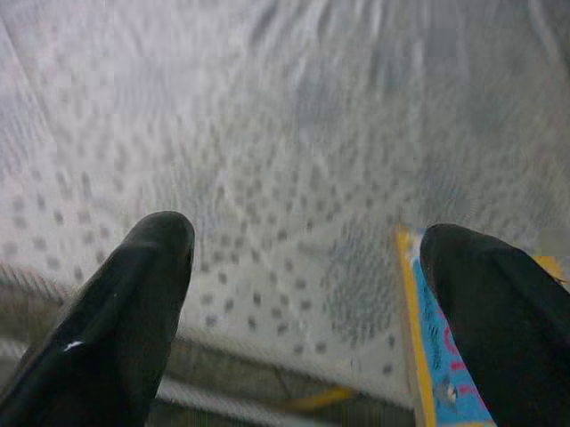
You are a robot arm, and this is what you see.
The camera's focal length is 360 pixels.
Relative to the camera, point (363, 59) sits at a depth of 451 mm.
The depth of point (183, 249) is 89 mm.
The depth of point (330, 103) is 394 mm.
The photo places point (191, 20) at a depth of 396 mm.
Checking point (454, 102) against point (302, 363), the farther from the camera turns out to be point (454, 102).
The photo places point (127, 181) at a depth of 286 mm.
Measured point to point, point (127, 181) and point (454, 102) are 402 mm apart.
